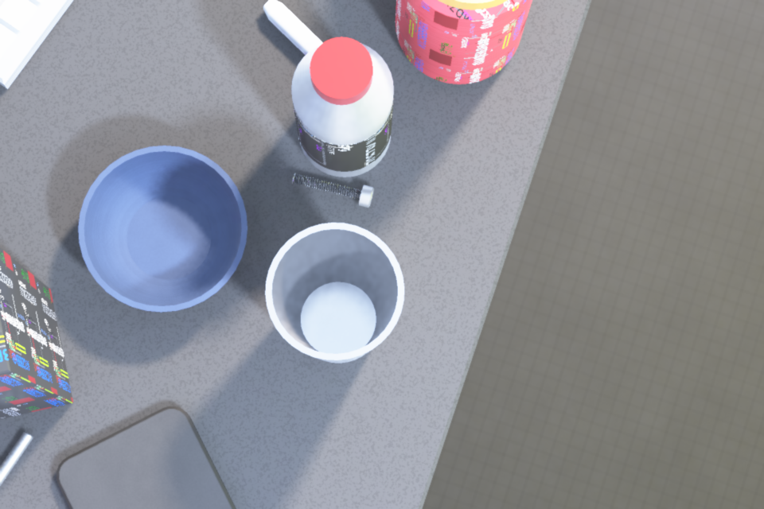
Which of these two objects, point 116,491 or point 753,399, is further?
point 753,399

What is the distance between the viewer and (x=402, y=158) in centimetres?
100.9

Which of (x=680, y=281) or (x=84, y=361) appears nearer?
(x=84, y=361)

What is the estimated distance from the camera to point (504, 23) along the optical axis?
90.9 centimetres

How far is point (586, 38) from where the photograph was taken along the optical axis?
176.5 cm

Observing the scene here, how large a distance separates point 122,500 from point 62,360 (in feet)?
0.264

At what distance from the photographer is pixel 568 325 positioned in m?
1.722

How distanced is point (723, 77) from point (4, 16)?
925 mm

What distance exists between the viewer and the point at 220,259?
3.237 feet

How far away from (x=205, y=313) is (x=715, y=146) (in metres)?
0.869

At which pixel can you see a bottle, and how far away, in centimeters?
(343, 106), 89.2 centimeters

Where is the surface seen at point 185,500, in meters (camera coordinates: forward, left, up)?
(0.971, 0.103, -0.129)

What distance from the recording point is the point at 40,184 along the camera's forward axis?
1.005m

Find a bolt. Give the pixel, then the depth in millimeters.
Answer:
[333, 188], 997 millimeters

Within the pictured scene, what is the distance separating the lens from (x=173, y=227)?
0.998 meters

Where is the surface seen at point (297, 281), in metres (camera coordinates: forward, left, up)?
(0.945, 0.043, -0.014)

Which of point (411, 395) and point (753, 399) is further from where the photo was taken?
point (753, 399)

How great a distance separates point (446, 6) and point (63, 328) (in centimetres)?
27.8

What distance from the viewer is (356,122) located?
2.967ft
